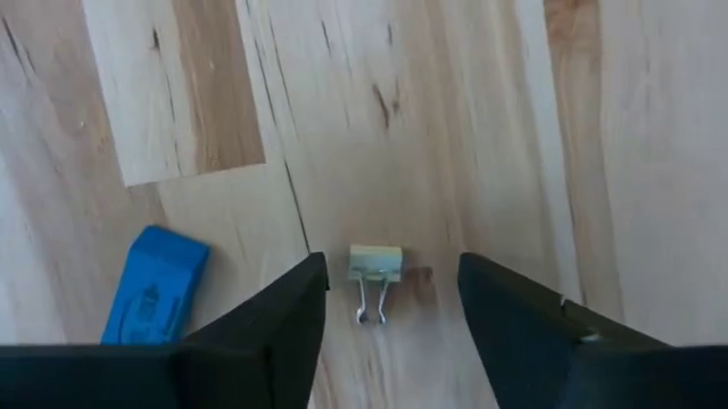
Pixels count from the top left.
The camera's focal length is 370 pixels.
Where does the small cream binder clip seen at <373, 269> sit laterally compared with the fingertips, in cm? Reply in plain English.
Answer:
Looks like 0.8 centimetres left.
